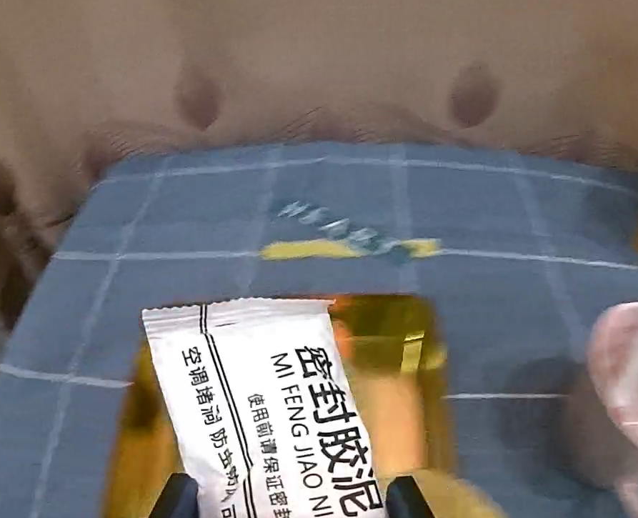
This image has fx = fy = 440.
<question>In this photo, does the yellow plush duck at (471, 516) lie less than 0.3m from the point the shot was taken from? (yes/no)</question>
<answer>yes</answer>
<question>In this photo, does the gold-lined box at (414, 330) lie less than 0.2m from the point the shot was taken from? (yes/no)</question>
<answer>no</answer>
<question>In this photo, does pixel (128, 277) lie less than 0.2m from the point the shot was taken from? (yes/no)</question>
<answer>no</answer>
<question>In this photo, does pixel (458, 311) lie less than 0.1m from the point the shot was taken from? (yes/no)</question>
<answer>no</answer>
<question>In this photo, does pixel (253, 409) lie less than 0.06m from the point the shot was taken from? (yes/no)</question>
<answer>no</answer>
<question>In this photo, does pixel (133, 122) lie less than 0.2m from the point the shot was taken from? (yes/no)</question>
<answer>no</answer>
